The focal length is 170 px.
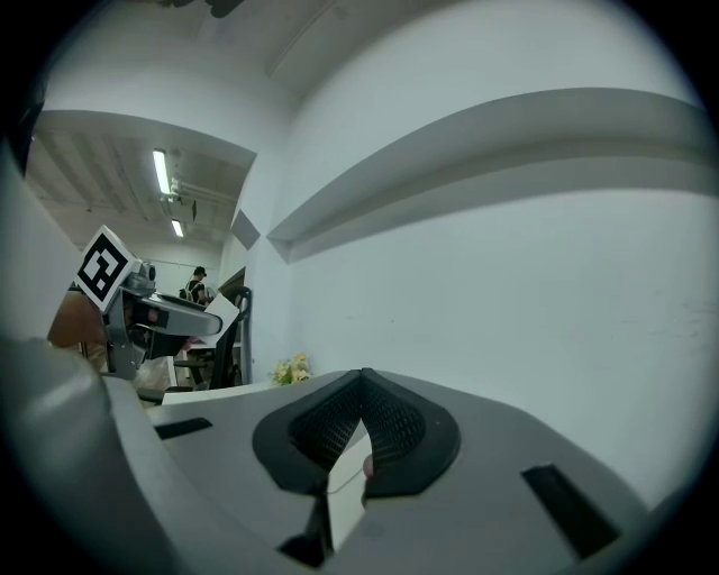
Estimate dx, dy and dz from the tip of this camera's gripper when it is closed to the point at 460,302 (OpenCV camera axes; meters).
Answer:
(0.236, -0.017, 0.258)

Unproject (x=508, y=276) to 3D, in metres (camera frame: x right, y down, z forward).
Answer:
(0.312, -0.023, 0.297)

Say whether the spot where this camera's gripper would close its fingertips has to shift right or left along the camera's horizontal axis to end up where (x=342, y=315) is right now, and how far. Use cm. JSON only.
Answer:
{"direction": "left", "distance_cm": 6.7}

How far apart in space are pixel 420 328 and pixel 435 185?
40.3cm

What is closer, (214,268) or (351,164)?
(351,164)

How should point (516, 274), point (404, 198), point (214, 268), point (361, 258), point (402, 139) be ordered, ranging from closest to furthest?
1. point (516, 274)
2. point (402, 139)
3. point (404, 198)
4. point (361, 258)
5. point (214, 268)

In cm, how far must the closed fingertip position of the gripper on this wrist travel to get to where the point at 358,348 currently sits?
47.6

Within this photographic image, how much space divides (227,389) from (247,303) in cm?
50.5

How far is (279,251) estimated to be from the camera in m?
0.96

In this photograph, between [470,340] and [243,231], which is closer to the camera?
[470,340]

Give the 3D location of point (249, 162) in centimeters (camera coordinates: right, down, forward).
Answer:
(-85.6, -96.0, 98.8)

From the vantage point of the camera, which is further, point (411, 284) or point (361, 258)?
point (361, 258)

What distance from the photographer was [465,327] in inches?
13.76

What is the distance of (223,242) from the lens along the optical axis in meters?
4.32

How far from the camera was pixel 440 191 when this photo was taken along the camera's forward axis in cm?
41.2

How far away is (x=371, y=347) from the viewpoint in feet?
1.71

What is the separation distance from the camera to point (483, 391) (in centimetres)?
29.9

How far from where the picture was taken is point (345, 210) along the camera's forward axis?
66.5 centimetres

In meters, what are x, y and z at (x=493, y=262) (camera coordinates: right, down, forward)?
(0.292, -0.056, 0.320)

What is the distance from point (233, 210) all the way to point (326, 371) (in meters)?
3.99

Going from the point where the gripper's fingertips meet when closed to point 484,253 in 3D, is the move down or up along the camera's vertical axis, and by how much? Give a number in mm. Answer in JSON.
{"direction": "up", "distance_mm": 131}

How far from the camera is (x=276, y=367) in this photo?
0.57 m

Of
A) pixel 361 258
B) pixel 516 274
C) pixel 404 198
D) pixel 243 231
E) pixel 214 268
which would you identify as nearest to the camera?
pixel 516 274

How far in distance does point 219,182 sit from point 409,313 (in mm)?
3664

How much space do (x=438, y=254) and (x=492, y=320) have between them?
204 mm

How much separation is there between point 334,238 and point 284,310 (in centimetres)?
55.1

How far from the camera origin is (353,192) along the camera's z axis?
1.805ft
